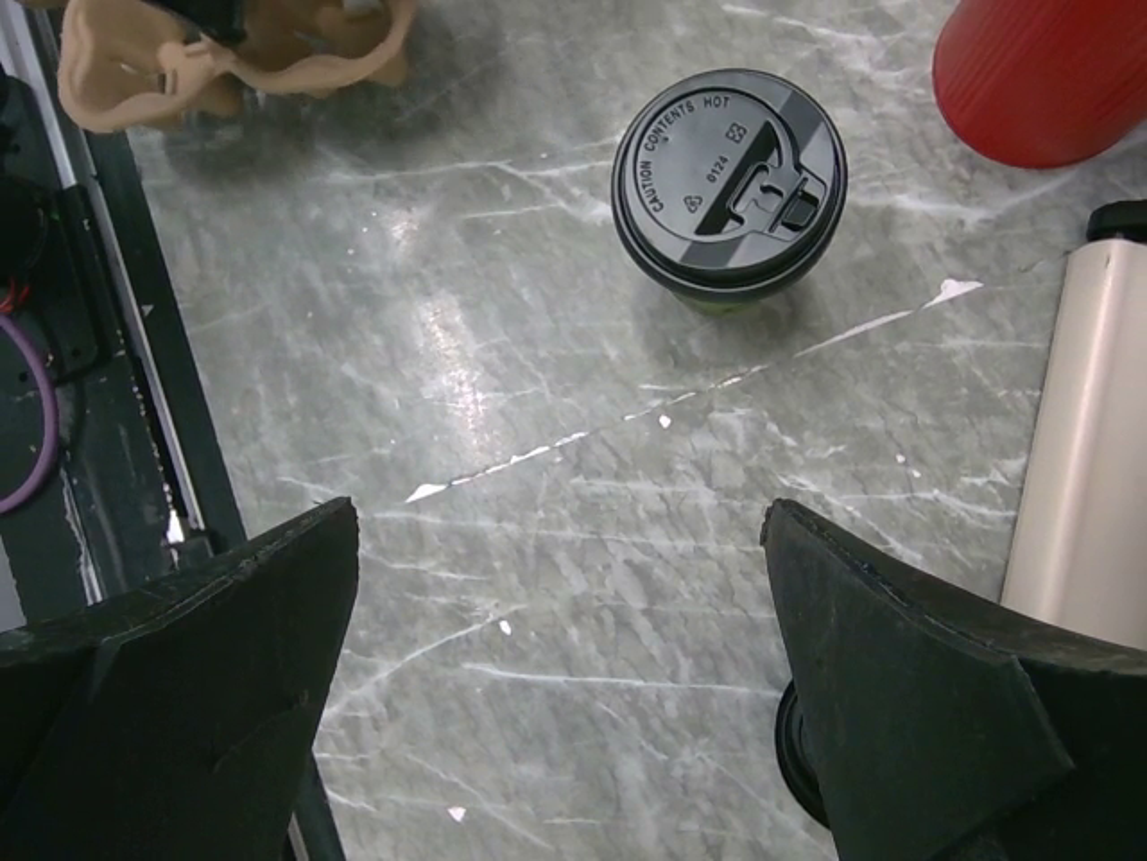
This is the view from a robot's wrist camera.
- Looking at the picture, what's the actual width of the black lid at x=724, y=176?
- 8.8 cm
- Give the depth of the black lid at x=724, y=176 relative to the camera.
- 26.6 cm
